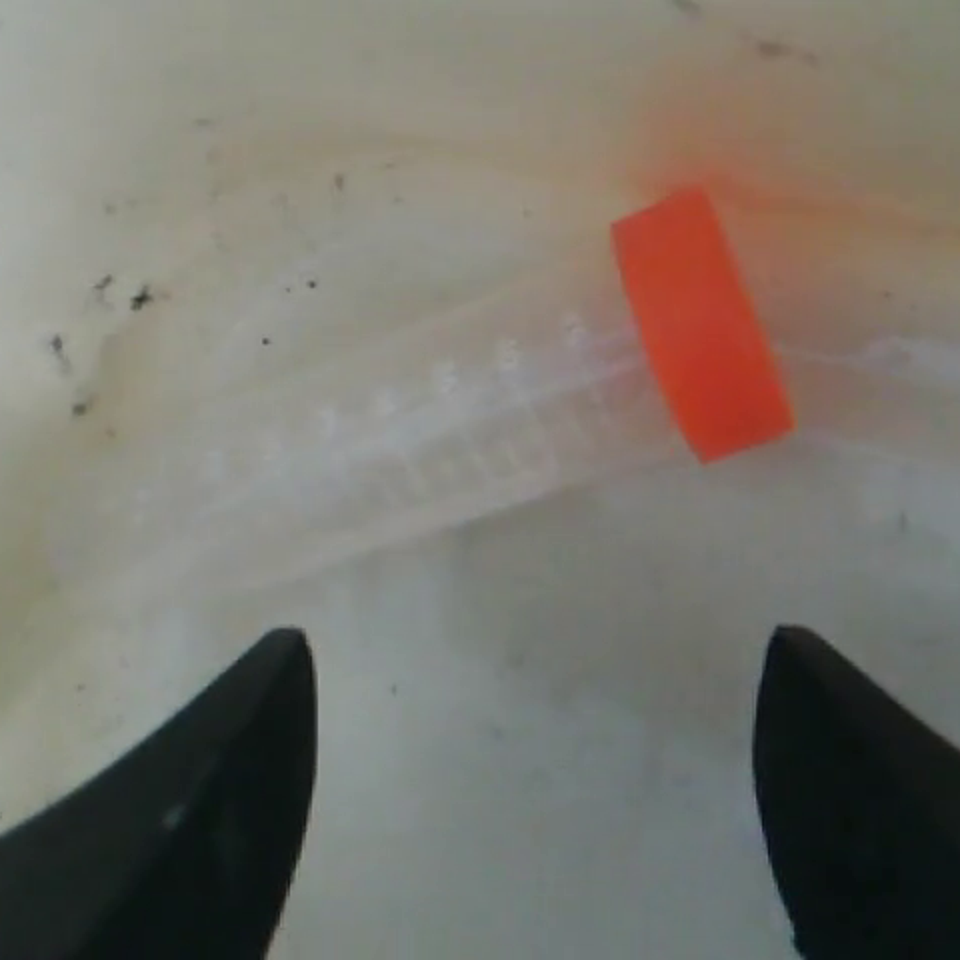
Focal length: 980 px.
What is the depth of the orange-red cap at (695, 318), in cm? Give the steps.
Physical span ≈ 3.5 cm
Endpoints: (650, 206), (746, 446)
Apparent span = √((746 − 650)² + (446 − 206)²) = 258 px
Depth = focal length × physical span / apparent span = 980 × 3.5 / 258 = 13.3 cm
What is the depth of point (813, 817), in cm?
10.2
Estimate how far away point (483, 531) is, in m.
0.16
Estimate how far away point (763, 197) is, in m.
0.14
